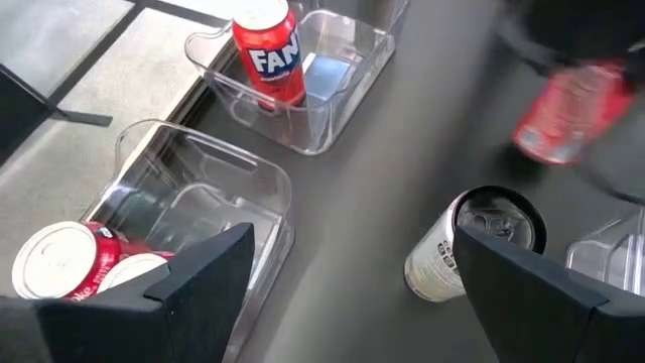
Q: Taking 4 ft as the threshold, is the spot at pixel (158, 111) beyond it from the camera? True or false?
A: true
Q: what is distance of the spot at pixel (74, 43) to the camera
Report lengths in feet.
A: Looks like 5 ft.
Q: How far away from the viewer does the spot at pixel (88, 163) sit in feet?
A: I'd estimate 4 ft.
